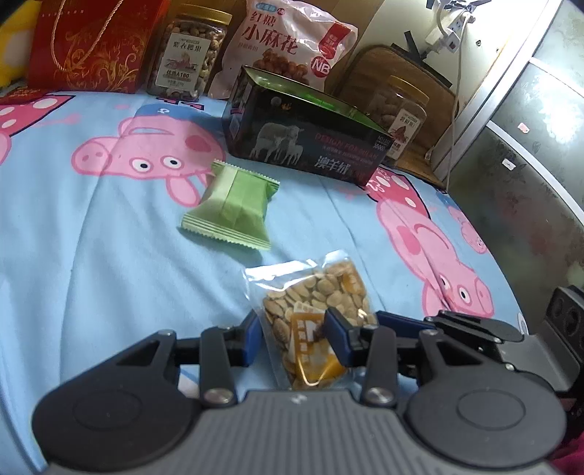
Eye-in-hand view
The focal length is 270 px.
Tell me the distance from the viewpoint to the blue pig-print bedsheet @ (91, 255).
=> About 5.2 inches.
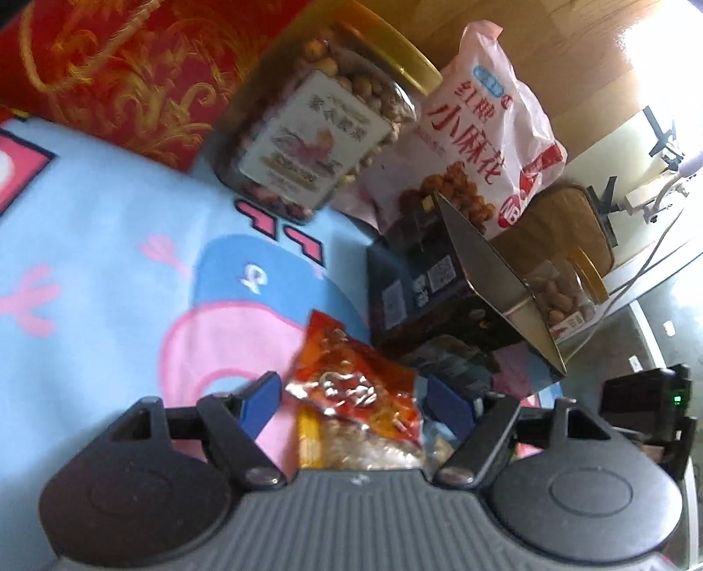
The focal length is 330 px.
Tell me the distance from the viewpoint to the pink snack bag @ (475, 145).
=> About 10.3 inches.
